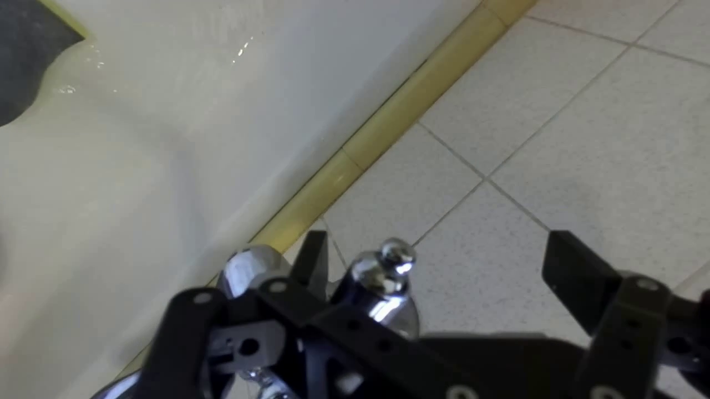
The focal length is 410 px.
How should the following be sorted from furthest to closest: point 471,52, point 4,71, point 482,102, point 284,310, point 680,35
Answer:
point 4,71, point 471,52, point 482,102, point 680,35, point 284,310

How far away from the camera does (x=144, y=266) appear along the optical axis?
1.301 feet

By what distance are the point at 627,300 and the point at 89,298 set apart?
490mm

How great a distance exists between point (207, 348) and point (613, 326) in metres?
0.089

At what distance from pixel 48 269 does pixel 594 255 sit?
539 millimetres

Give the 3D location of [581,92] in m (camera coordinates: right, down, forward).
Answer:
(0.130, -0.063, 0.237)

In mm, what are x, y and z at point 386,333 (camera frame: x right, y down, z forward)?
(6, 28, 87)

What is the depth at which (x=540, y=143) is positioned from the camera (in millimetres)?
237

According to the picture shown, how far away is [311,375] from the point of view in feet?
0.331

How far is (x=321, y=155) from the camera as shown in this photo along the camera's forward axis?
1.104 ft

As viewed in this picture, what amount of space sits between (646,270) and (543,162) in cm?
7.8

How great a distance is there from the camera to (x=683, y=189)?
0.178m

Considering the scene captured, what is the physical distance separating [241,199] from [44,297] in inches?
12.08

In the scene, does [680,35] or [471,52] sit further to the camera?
[471,52]

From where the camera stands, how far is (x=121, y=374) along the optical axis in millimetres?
377

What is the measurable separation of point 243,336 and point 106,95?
377 millimetres

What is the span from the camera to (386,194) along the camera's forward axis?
0.300m

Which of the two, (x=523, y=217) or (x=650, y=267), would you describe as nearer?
(x=650, y=267)

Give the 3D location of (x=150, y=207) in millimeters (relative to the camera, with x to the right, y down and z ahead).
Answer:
(-222, 7, 436)

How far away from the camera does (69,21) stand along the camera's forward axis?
0.343 m

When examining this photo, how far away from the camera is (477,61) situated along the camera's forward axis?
1.019 feet

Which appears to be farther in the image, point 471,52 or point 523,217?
point 471,52

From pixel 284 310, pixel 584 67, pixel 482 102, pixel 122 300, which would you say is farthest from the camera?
pixel 122 300
